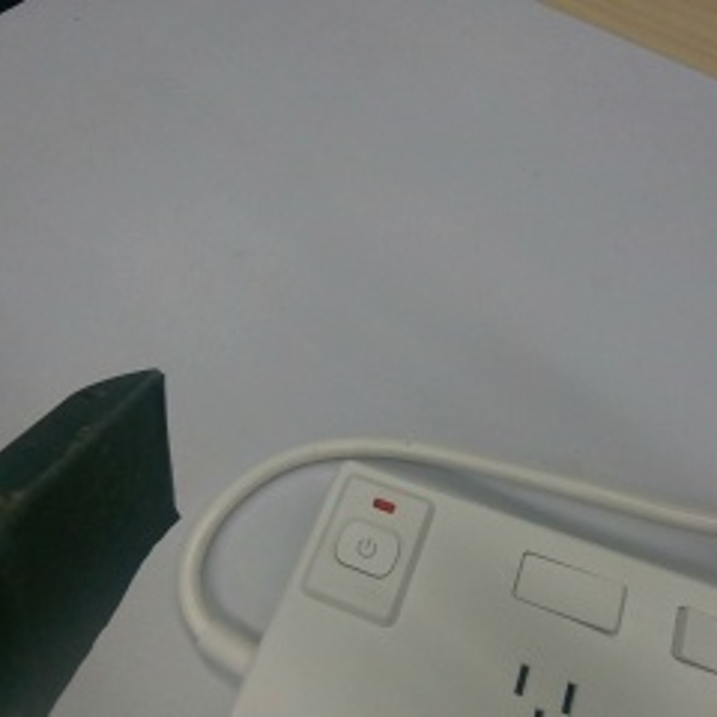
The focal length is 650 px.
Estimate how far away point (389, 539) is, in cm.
19.1
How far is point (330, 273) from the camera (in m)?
0.274
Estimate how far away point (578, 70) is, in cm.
33.6
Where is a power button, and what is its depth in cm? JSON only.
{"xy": [365, 551], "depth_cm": 18.9}
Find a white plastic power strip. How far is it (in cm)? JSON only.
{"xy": [464, 613], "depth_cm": 18.0}
